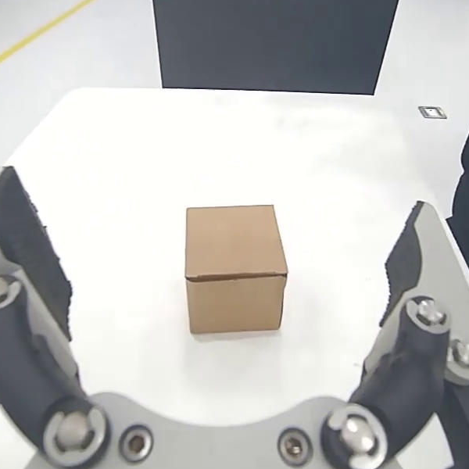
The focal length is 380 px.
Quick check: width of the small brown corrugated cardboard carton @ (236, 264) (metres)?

0.078 m

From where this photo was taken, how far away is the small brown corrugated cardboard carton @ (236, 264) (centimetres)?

29.4 cm

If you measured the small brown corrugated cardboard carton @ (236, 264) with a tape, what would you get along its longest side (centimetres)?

11.1 cm

